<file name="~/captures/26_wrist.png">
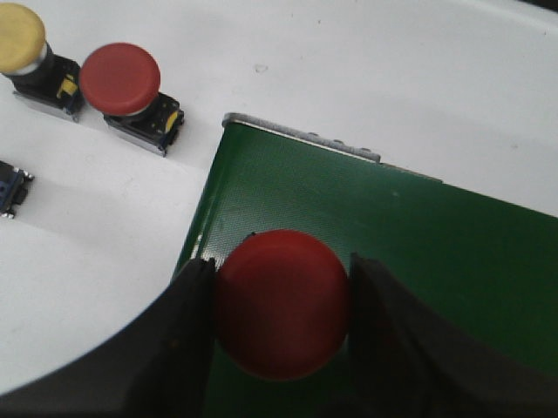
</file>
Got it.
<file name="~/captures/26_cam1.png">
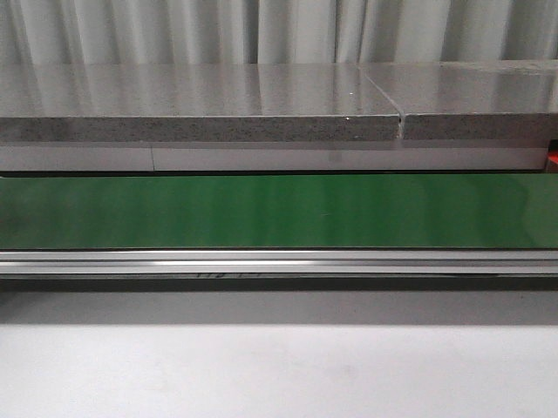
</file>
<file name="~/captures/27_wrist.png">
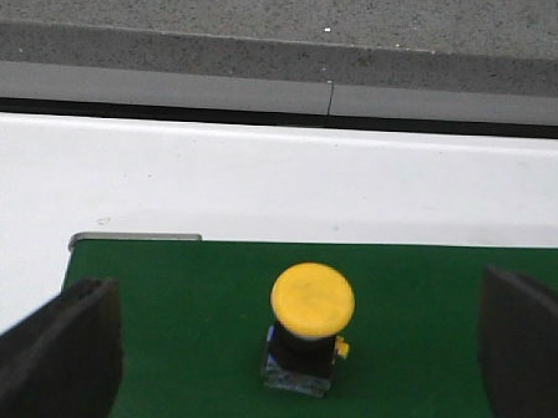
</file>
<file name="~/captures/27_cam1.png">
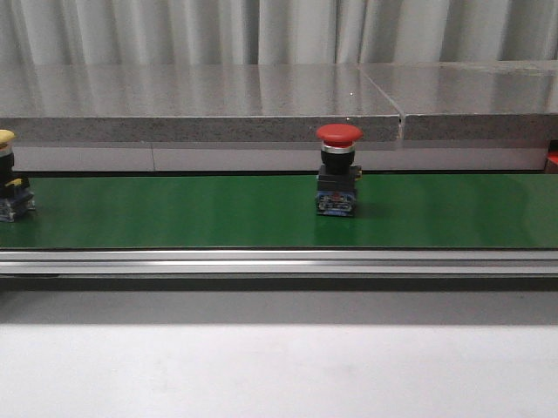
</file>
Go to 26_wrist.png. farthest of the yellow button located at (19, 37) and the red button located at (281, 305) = The yellow button.
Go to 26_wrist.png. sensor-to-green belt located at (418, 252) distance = 8.0 inches.
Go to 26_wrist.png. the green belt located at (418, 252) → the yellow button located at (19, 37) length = 8.6 inches.
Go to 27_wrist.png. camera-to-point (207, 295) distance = 14.2 inches.
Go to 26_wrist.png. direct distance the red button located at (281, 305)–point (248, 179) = 3.9 inches.
